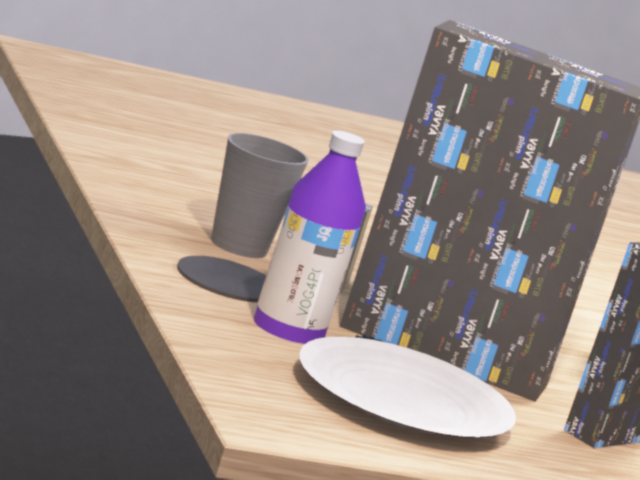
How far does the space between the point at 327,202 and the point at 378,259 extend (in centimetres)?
11.6

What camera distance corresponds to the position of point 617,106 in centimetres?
209.9

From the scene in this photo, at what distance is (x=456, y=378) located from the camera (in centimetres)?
213.0

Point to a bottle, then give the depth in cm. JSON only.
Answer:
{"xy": [314, 246], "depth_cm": 210.9}

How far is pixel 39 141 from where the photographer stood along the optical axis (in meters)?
2.588

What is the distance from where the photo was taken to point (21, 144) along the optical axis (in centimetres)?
467.7

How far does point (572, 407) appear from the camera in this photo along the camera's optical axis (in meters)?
2.117

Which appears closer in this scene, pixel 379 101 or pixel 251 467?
pixel 251 467

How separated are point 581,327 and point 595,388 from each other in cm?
35.0

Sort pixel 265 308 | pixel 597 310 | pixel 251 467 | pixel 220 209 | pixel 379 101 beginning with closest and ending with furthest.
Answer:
1. pixel 251 467
2. pixel 265 308
3. pixel 220 209
4. pixel 597 310
5. pixel 379 101

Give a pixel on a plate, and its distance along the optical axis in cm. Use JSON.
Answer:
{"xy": [407, 387], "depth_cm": 209.8}

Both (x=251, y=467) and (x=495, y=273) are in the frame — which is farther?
(x=495, y=273)

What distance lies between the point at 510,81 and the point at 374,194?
0.599 m

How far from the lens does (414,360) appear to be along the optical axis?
7.028 ft

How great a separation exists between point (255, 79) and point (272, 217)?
270.9cm

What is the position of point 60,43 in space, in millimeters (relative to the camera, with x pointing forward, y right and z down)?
(4696, -517, -392)

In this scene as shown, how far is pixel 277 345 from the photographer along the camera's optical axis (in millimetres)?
2114

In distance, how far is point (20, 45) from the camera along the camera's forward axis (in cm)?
287.4

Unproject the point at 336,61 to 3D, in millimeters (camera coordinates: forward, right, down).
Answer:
(5120, 36, -388)
